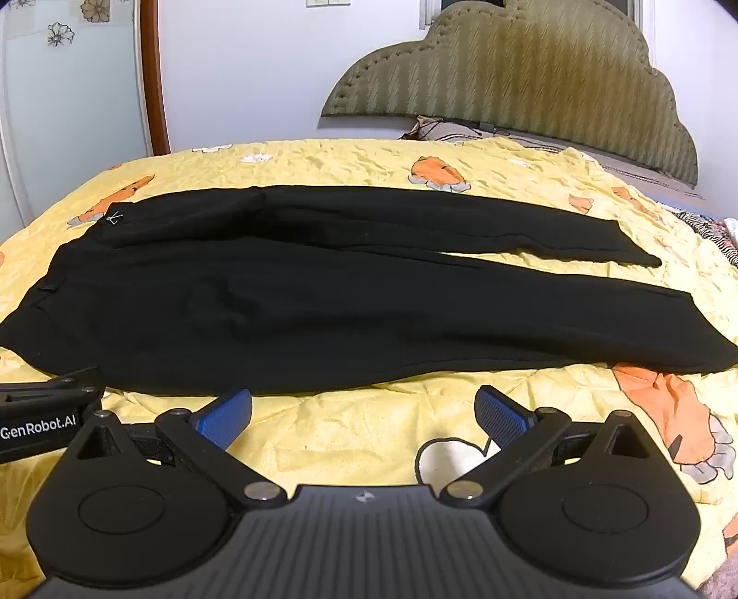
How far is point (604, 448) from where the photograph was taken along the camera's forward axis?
0.06m

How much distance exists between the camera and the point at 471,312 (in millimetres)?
216

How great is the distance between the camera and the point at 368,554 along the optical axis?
4.2 cm

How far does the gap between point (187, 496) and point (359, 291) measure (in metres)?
0.19

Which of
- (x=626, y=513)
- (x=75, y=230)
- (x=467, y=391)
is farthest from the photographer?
(x=75, y=230)

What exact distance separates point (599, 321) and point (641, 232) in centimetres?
33.3

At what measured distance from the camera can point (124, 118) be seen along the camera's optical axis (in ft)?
3.05

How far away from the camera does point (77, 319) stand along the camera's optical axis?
0.21 metres

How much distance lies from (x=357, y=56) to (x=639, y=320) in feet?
4.19

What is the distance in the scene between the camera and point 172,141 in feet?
3.95

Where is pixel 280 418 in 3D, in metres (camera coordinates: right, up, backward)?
(-0.046, -0.056, -0.176)

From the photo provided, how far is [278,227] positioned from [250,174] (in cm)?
26.9

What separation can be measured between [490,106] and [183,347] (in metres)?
1.38

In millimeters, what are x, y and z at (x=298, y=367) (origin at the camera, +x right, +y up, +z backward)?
(-38, -31, -193)

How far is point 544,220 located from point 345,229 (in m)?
0.23

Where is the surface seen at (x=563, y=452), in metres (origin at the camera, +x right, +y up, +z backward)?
(0.055, -0.039, -0.079)

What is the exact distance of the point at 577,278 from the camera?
285 millimetres

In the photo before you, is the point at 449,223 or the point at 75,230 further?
the point at 75,230

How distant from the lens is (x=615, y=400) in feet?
0.60

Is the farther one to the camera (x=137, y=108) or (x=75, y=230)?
(x=137, y=108)

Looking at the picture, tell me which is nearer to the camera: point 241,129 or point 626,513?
point 626,513

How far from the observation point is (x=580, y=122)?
112.7 cm

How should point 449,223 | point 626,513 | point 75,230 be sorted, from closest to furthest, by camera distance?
point 626,513 < point 449,223 < point 75,230
